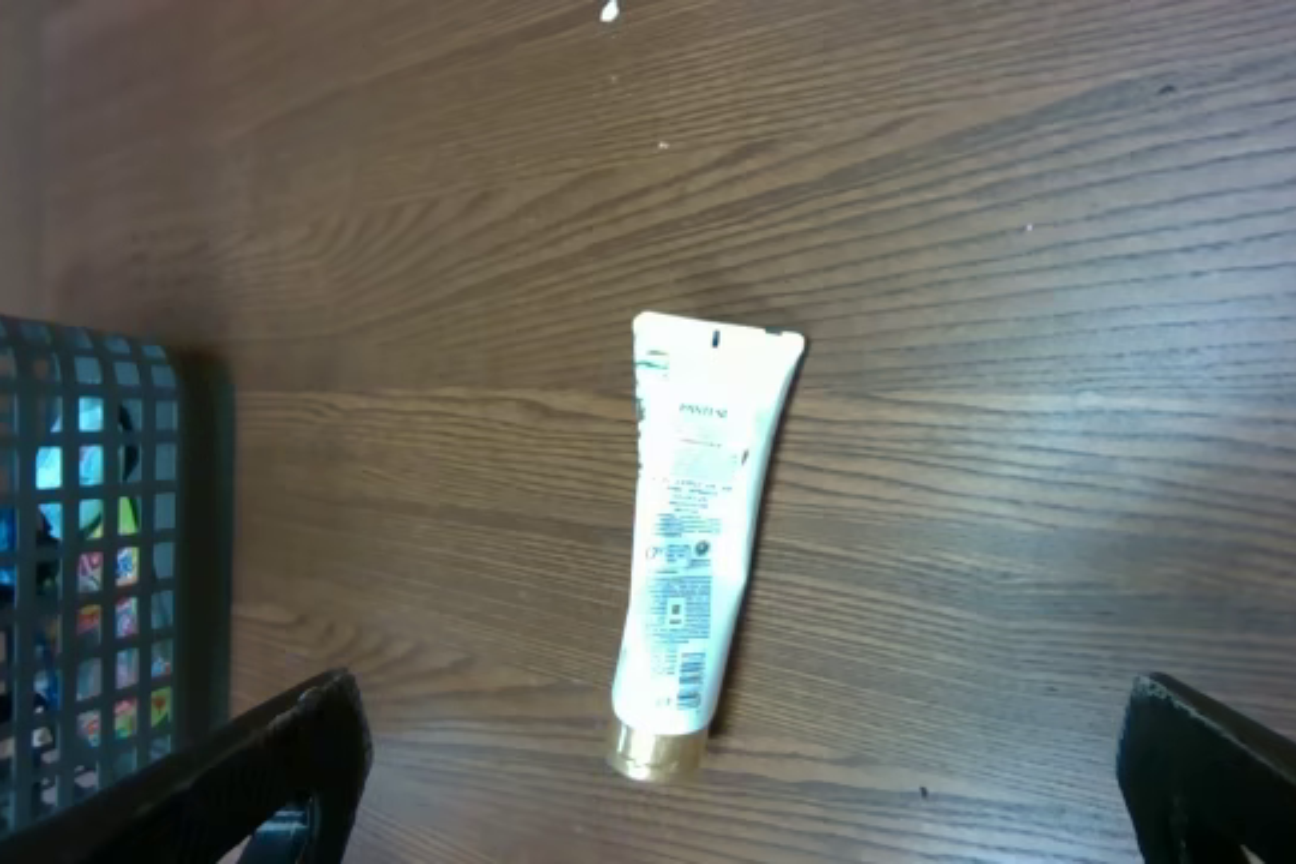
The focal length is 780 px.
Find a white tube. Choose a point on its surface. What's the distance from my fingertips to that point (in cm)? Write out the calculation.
Where the fingertips would meet: at (737, 714), depth ~ 9.5 cm
White tube: at (711, 368), depth ~ 35.3 cm
Forward = object depth - fingertip depth = 35.3 - 9.5 = 25.8 cm
Right of the fingertips ~ -1.2 cm
Down from the fingertips ~ -6.2 cm
Distance = sqrt(forward**2 + right**2 + down**2) = sqrt(25.8**2 + (-1.2)**2 + (-6.2)**2) = 26.6 cm
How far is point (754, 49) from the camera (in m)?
0.375
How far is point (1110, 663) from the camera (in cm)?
29.9
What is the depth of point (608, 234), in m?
0.420
